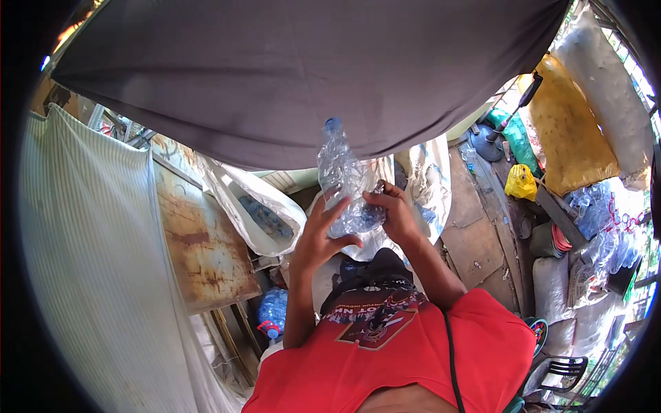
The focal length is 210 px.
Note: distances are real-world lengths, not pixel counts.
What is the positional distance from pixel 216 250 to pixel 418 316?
1.018 meters

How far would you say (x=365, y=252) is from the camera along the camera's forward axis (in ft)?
4.318

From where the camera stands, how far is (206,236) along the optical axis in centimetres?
87.3

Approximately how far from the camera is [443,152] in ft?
3.429

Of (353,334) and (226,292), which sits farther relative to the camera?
(226,292)

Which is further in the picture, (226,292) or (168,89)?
(226,292)

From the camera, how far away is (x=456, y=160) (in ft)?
5.205

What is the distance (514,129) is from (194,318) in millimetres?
2748

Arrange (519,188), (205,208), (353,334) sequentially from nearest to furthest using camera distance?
(353,334)
(205,208)
(519,188)

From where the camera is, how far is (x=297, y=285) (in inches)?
14.06

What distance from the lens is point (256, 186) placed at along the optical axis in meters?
0.922

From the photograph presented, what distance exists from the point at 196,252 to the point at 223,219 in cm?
41.5

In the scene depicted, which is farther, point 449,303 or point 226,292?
point 226,292

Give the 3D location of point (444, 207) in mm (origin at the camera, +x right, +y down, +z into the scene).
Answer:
(653, 98, 1274)

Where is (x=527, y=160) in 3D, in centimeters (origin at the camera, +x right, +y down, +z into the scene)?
(176.7, -31.0, 145.9)

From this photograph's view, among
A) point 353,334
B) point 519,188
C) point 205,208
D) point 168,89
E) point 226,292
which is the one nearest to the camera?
point 353,334

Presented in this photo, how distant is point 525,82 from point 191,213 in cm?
234.4

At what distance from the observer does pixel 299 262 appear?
0.352m

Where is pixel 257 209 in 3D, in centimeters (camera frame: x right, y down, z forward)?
(-53.3, 10.1, 122.2)

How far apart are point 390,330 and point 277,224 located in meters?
1.091

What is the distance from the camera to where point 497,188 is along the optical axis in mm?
1561

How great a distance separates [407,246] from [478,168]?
1.727m

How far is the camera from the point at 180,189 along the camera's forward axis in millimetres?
765
